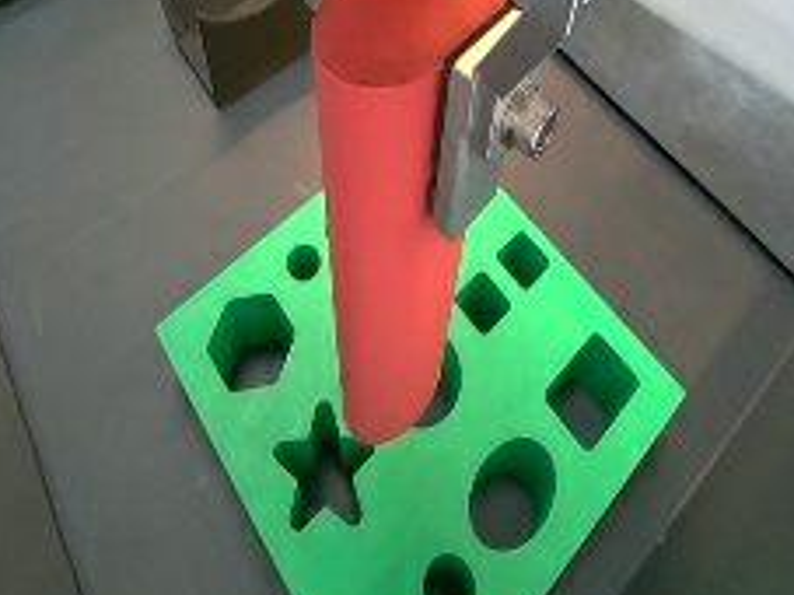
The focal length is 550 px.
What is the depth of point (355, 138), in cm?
13.2
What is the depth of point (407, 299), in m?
0.17
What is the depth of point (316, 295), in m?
0.35
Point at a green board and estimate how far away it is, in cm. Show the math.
Location: (445, 540)
Edge pixels: (268, 548), (585, 284)
Size in the image = √((585 - 268)² + (548 - 284)²) = 413 px
Actual size ≈ 22.7 cm
Depth = focal length · actual size / size in the image = 550 · 22.7 / 413 = 30.2 cm
